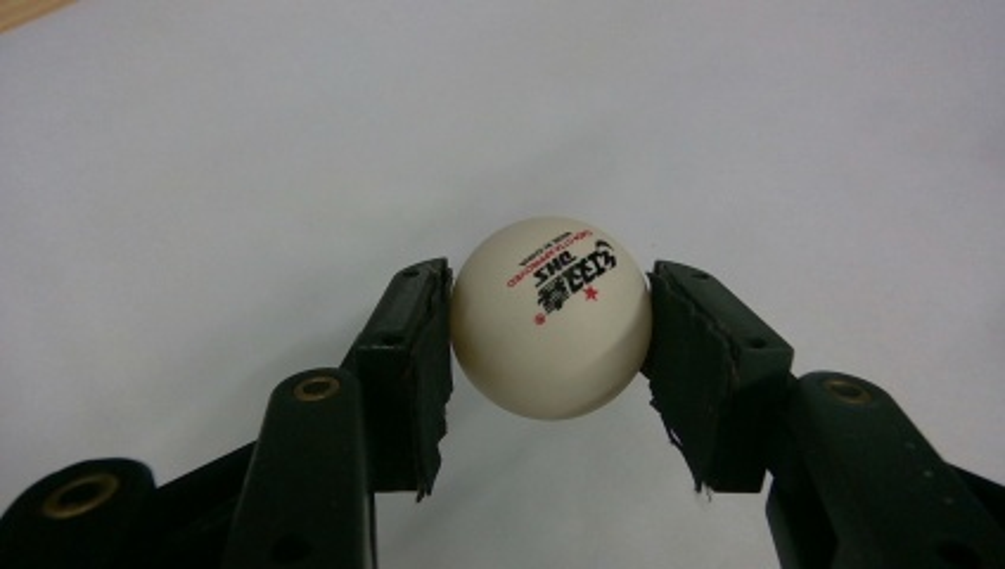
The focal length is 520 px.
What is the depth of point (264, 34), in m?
0.226
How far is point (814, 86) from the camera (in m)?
0.227
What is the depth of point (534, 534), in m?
0.162
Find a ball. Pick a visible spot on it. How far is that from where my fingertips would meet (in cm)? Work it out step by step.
Where the fingertips would meet: pixel (546, 318), depth ≈ 11.4 cm
Ball: pixel (548, 302), depth ≈ 7.9 cm
Forward = object depth − fingertip depth = 7.9 − 11.4 = -3.5 cm
Right of the fingertips ≈ -0.3 cm
Down from the fingertips ≈ -0.5 cm
Distance = √(forward² + right² + down²) = √((-3.5)² + (-0.3)² + (-0.5)²) = 3.5 cm
